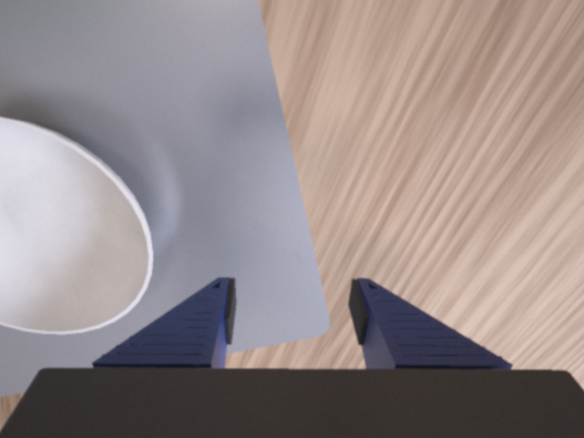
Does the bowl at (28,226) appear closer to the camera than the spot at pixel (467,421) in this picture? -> nope
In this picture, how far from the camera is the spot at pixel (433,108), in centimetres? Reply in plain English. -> The spot at pixel (433,108) lies at roughly 27.2 centimetres from the camera.
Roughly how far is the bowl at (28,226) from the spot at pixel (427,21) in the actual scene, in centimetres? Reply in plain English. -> As the crow flies, the bowl at (28,226) to the spot at pixel (427,21) is 33.4 centimetres.
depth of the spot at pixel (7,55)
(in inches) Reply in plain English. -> The range from the camera to the spot at pixel (7,55) is 9.2 inches.
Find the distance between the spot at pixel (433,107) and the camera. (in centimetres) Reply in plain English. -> From where the picture was taken, the spot at pixel (433,107) is about 27.2 centimetres away.
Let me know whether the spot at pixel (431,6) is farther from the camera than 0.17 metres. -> yep
